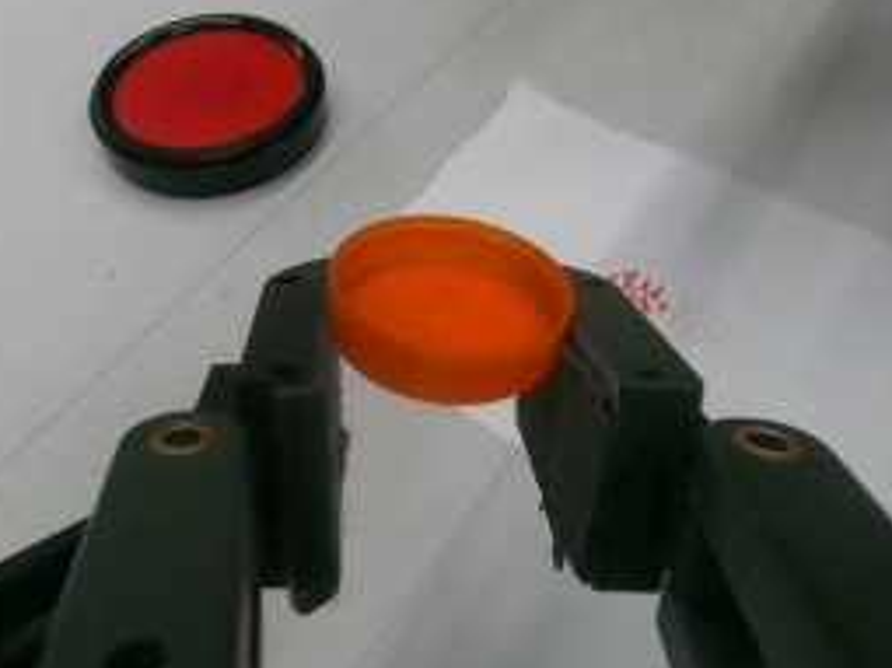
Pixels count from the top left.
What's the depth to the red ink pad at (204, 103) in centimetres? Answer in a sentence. I'd estimate 21.7 cm.
